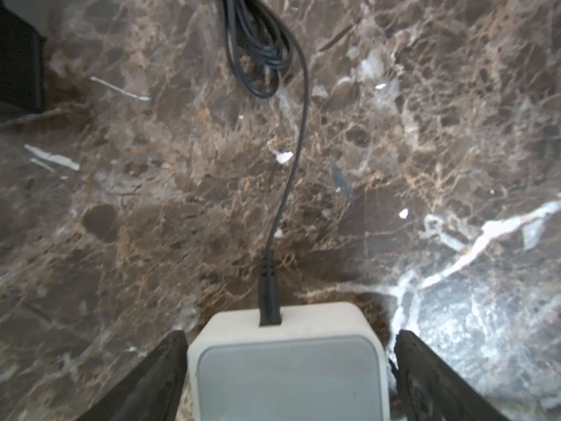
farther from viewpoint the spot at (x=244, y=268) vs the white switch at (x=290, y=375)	spot at (x=244, y=268)
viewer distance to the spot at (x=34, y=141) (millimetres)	111
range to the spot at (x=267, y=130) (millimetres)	103
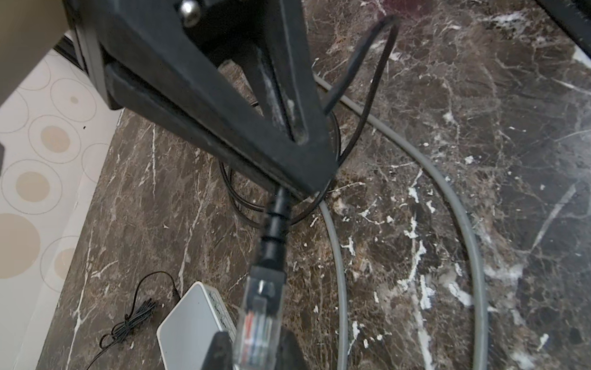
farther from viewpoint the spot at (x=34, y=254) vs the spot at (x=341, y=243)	spot at (x=34, y=254)
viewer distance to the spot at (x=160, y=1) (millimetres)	77
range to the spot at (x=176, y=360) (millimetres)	286
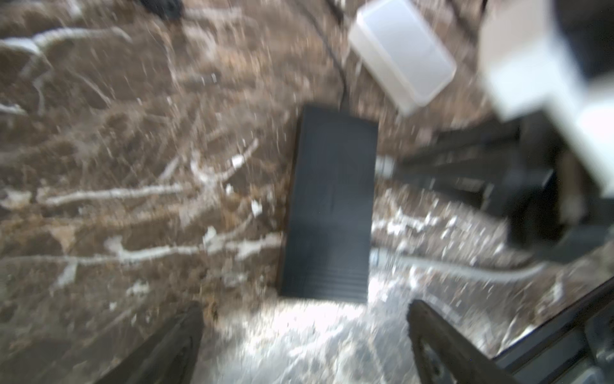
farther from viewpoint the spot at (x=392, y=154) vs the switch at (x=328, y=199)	spot at (x=392, y=154)
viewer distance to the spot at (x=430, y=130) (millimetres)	236
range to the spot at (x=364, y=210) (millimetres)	168
